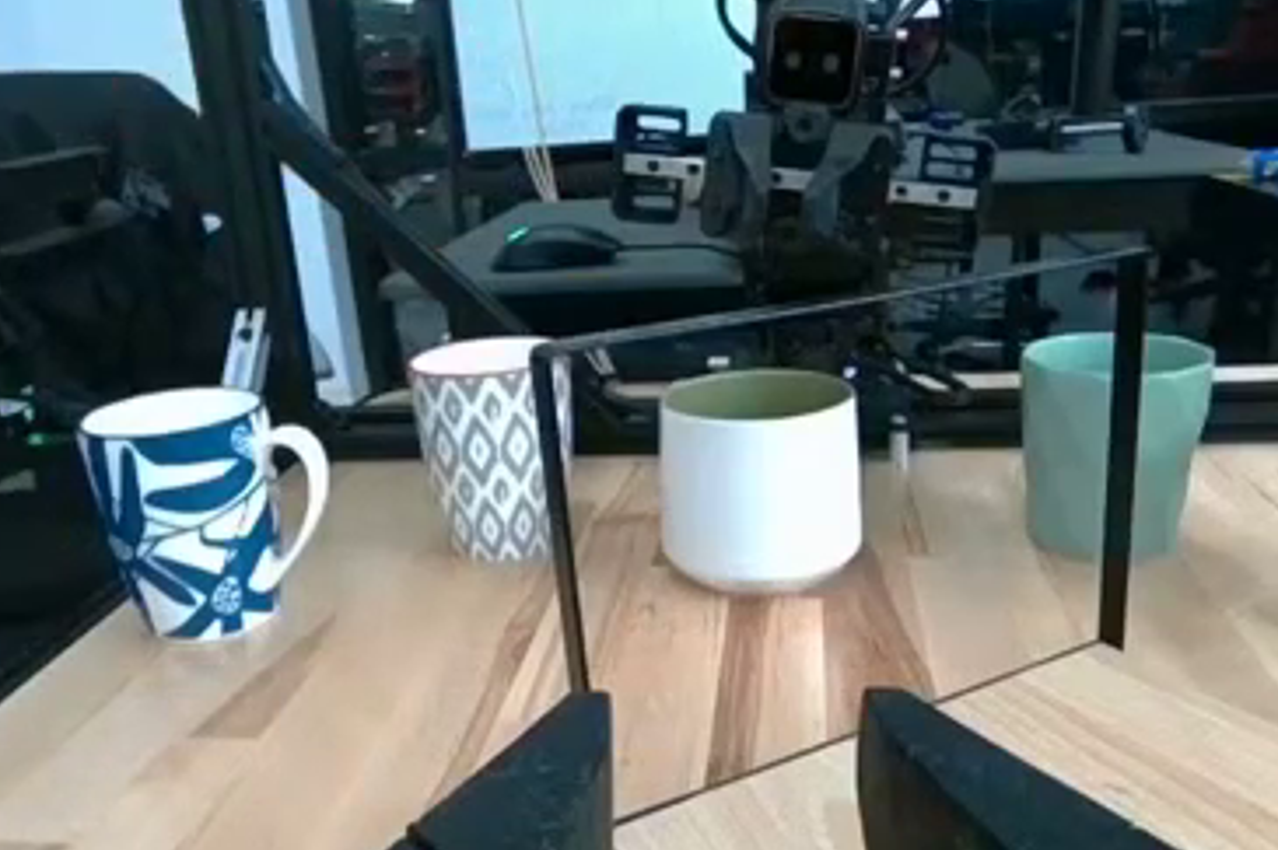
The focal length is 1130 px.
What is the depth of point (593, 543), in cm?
62.8
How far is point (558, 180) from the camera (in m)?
2.924
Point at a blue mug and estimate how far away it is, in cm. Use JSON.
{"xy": [176, 445], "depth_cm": 48.9}
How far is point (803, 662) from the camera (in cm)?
49.0
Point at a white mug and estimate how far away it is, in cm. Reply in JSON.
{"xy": [761, 428], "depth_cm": 51.0}
